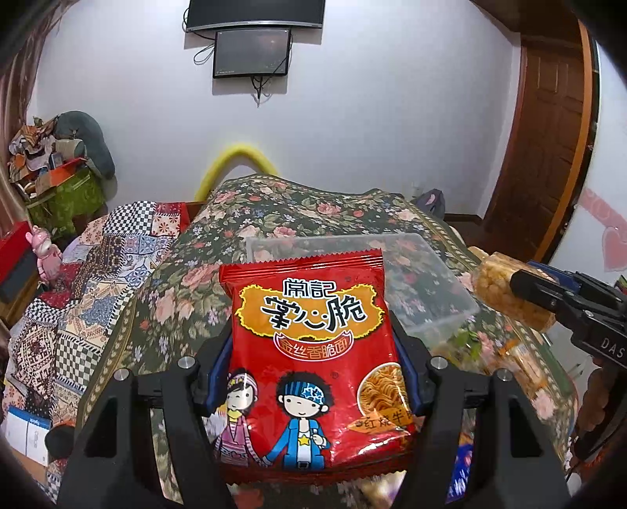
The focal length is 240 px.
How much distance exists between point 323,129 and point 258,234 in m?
1.122

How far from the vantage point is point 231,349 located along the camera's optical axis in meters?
0.082

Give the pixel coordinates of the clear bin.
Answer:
(438,282)

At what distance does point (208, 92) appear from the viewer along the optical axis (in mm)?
1011

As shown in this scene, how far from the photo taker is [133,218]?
685 mm

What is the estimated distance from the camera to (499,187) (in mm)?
1632

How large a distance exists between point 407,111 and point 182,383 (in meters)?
1.695

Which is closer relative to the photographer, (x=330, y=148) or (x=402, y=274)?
(x=402, y=274)

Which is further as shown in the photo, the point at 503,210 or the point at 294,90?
the point at 503,210

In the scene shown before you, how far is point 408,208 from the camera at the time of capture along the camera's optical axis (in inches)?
24.83

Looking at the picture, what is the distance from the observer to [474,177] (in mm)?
1698

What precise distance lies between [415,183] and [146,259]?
1739mm

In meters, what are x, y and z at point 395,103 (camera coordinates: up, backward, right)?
(0.949, -1.248, 0.515)

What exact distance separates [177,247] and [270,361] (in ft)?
1.460

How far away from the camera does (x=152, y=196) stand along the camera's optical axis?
1.268 m

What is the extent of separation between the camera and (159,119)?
1.010m

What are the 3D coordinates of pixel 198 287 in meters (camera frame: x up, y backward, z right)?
(-0.050, -0.312, -0.164)

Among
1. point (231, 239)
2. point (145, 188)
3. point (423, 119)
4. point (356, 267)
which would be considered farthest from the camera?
point (423, 119)
